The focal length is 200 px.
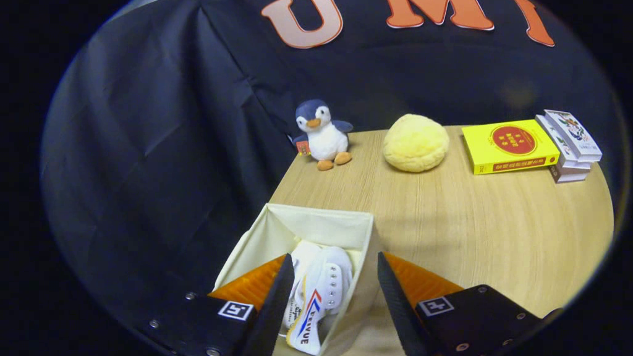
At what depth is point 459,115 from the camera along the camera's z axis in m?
0.534

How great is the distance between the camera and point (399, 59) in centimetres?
49.7

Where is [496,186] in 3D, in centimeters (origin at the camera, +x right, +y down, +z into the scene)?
(40.1, 2.4, 32.3)

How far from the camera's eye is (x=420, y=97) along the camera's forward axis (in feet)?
1.851

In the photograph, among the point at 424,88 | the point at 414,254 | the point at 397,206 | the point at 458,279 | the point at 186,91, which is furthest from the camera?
the point at 186,91

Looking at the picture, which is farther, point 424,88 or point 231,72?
point 231,72

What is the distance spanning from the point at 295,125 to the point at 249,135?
0.713ft

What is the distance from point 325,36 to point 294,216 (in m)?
0.666

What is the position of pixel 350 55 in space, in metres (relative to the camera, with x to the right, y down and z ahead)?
(0.105, -0.473, 0.561)

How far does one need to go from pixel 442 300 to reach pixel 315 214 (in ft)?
0.672

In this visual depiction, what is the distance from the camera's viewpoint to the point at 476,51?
0.335m

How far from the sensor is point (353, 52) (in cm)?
54.7

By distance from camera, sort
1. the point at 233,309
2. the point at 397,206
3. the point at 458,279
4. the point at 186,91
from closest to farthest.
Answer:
the point at 233,309 < the point at 458,279 < the point at 397,206 < the point at 186,91

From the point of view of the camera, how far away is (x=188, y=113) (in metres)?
0.641

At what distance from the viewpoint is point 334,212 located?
24.8cm

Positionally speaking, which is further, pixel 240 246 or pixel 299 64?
pixel 299 64

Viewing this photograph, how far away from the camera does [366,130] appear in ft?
2.491

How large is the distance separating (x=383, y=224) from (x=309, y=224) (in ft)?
0.580

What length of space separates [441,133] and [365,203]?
0.256 meters

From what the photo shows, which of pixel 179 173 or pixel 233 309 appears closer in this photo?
pixel 233 309

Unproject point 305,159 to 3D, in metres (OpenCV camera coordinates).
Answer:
(-0.039, -0.072, 0.674)

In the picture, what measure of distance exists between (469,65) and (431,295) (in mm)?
691

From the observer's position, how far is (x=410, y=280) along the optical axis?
3.76 inches
